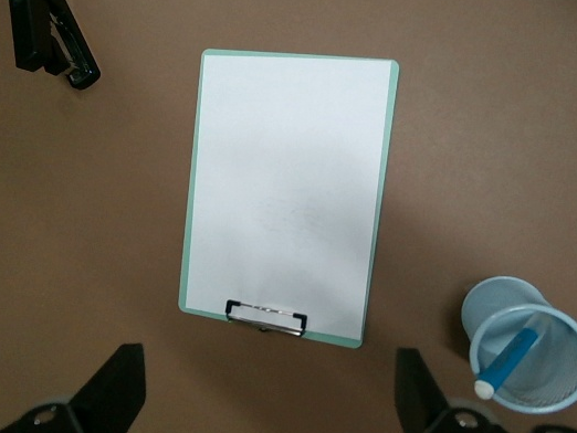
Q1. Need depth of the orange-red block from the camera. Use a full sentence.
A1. I can't tell, because I don't see any orange-red block.

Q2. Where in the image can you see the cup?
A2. (548,368)

